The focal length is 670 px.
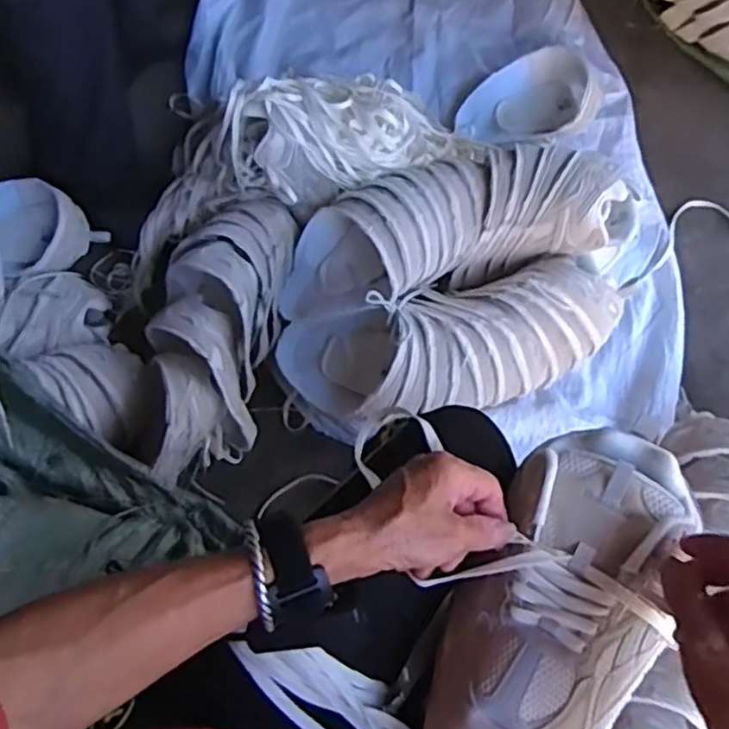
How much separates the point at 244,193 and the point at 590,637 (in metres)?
0.80

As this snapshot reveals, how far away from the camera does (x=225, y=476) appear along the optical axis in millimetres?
960

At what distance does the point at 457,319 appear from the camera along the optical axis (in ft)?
2.88

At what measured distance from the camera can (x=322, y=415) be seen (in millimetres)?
978

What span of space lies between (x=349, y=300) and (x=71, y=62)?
508mm

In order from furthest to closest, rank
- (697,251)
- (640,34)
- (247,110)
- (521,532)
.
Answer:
(640,34) > (697,251) > (247,110) > (521,532)

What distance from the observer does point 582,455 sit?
0.47 m

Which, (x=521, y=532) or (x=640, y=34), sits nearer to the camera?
(x=521, y=532)

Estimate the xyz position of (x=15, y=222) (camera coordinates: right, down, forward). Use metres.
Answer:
(-0.563, -0.229, 1.065)

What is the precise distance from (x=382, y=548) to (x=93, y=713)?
166mm

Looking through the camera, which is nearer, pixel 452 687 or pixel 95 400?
pixel 452 687

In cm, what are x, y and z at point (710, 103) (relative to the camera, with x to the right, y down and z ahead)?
(59.4, -45.1, 117.3)

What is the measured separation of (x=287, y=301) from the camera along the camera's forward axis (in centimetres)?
102.5

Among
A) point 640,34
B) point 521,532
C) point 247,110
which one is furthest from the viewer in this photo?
point 640,34

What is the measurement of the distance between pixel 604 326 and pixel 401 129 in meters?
0.40

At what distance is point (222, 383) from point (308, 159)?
331mm

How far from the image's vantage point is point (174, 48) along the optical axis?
51.43 inches

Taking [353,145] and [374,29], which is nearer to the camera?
[353,145]

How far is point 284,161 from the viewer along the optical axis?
0.93m

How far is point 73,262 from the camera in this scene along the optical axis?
42.44 inches

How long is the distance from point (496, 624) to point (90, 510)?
0.58 meters

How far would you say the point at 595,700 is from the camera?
0.43 metres

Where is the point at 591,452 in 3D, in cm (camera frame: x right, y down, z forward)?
(15.6, 6.0, 47.1)
